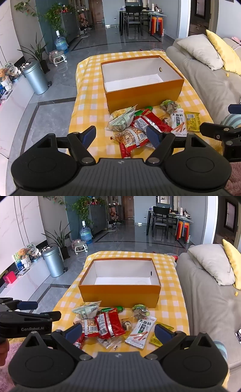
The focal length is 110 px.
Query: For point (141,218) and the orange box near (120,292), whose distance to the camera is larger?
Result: Point (141,218)
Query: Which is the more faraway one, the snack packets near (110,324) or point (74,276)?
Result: Point (74,276)
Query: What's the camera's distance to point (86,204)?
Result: 1.99 m
